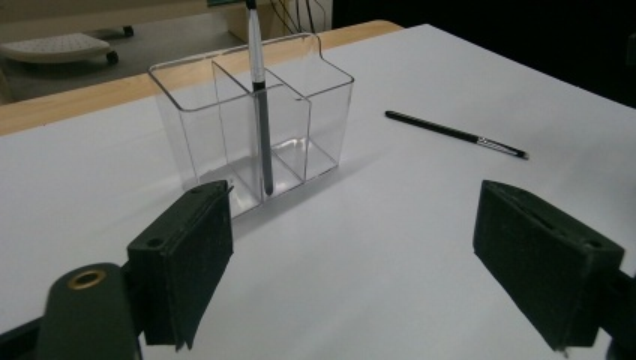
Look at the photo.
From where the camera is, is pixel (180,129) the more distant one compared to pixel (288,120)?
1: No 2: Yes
1: No
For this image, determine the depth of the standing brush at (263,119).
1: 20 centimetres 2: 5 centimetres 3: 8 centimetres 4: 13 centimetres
1: 20 centimetres
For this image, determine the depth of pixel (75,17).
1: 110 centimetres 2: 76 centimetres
1: 110 centimetres
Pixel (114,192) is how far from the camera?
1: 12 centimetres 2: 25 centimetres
2: 25 centimetres
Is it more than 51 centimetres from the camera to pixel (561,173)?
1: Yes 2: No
2: No
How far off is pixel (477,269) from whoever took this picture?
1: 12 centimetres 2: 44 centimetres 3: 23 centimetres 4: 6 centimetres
3: 23 centimetres
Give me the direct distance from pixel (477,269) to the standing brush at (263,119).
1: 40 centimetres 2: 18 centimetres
2: 18 centimetres
